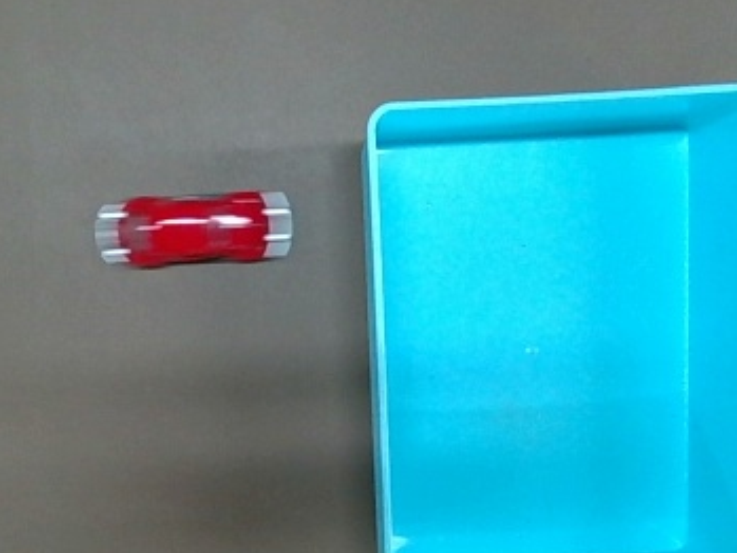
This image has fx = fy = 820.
Q1. Can you tell how far the red beetle toy located at (195, 231) is from the camera?
A1. It's 50.4 cm away.

Q2. Please give distance of the blue box located at (535, 364) from the red beetle toy located at (195, 231).
A2. About 25.2 cm, straight-line.

Q3. Camera distance of the blue box located at (535, 364)?
A3. It's roughly 58.4 cm from the lens.

Q4. Measure the surface at (24, 395) to the surface at (550, 220), straight line.
A4. Straight line: 38.1 cm.

Q5. Guess how far the surface at (423, 79) is from the lens.
A5. 56.5 cm.

Q6. What's the range from the camera to the surface at (24, 395)?
A6. 53.9 cm.

Q7. how far away is the surface at (550, 220) from the camera in this shot
A7. Roughly 58.0 cm from the viewpoint.

